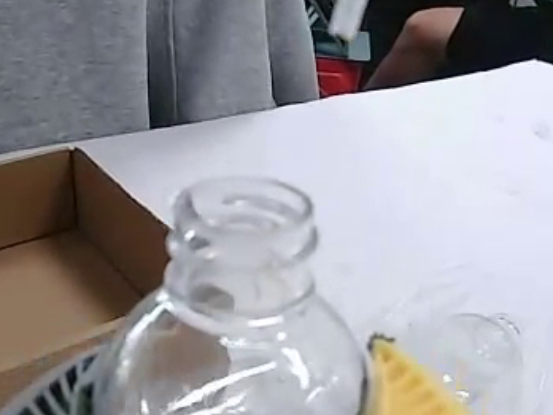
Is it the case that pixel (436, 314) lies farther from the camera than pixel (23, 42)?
no
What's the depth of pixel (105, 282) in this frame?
37.1cm
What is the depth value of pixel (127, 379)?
10.6cm
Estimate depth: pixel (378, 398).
10.6cm
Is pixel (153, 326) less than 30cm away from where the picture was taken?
yes
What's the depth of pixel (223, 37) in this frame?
54.6cm
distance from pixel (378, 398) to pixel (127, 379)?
3.7cm
